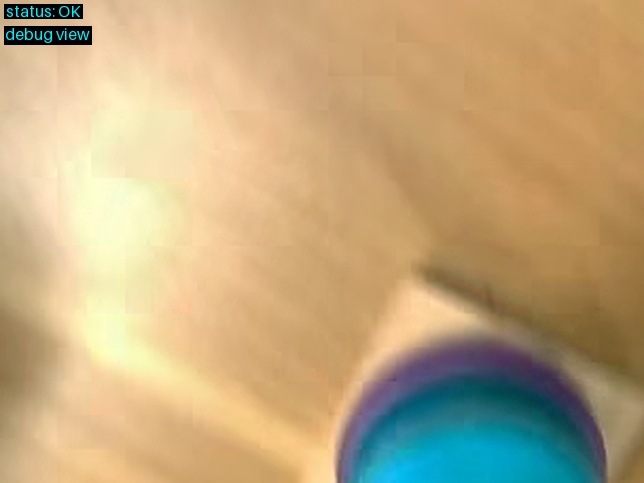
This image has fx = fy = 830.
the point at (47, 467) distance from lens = 281 mm
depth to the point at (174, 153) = 263 mm
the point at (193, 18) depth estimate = 258 mm
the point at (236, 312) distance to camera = 266 mm
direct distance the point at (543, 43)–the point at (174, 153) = 115 mm
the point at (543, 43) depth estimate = 244 mm
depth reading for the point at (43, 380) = 277 mm
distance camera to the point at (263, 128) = 259 mm
